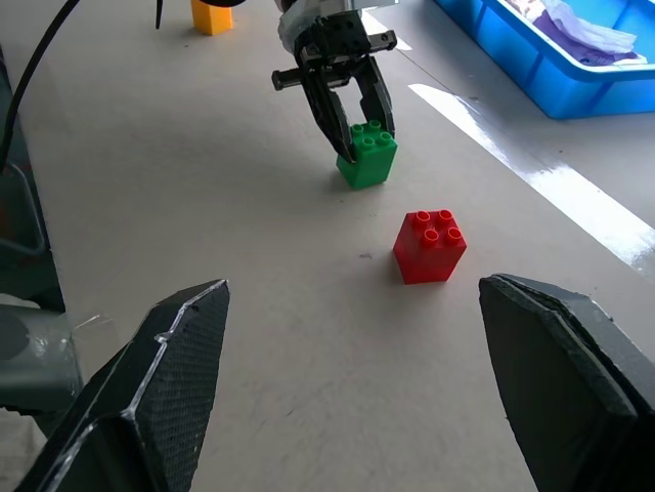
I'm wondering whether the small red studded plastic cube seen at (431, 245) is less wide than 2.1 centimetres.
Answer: No
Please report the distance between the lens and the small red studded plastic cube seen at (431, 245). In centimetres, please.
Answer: Looks like 23.9 centimetres.
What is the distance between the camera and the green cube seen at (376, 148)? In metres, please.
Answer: That's 0.297 metres.
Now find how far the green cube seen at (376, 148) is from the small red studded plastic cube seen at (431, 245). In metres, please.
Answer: Close to 0.096 metres.
